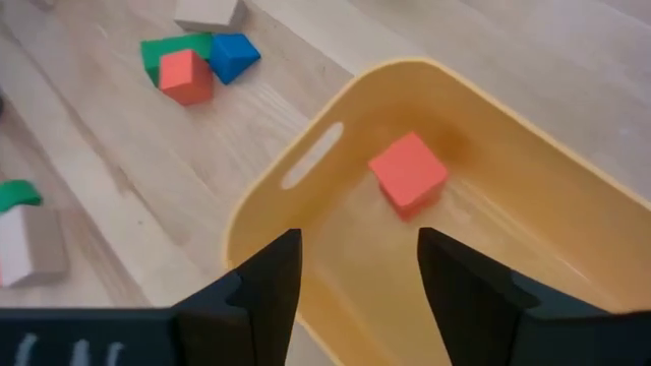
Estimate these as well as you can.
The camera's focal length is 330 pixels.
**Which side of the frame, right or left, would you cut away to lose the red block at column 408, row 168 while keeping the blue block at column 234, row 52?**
right

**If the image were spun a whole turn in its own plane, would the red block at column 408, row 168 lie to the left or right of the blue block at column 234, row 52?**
right

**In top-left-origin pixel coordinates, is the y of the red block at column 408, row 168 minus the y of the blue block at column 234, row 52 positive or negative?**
positive

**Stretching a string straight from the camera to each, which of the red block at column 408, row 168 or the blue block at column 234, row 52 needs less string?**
the red block

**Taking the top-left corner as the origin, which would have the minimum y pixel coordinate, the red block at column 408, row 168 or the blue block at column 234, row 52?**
the blue block

